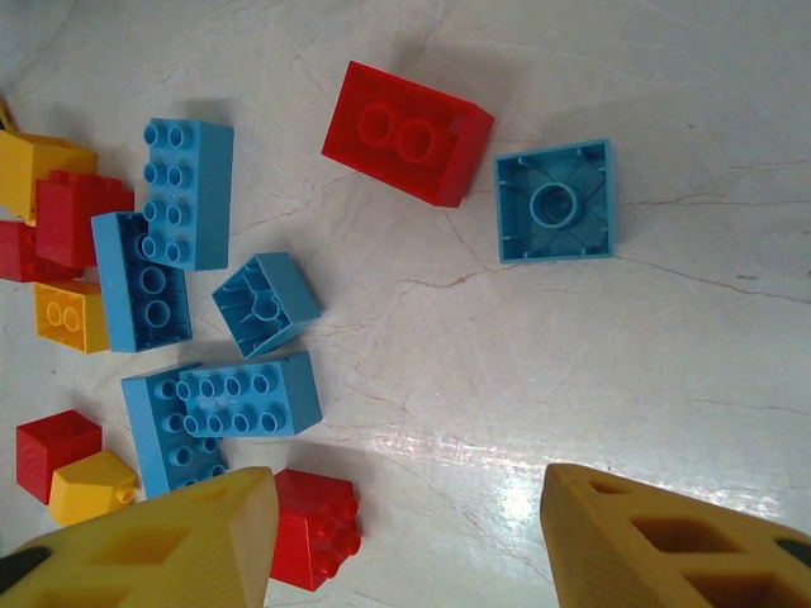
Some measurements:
> Horizontal and vertical move so the jaws point at the small red brick seen at 317,531? Measure in inches. A rough figure will do. Leave out the unit. Count right and down as positive.
(-1, 4)
> Looking through the wrist camera, do I go up or down to face the red two-stud brick seen at 407,131 head-on?
up
> Gripper needs to go left or right to reach the upturned blue square brick seen at 554,199?
right
> Along the gripper's pointing direction, would the red two-stud brick seen at 407,131 lie beyond a 9.7 inches advance?
no
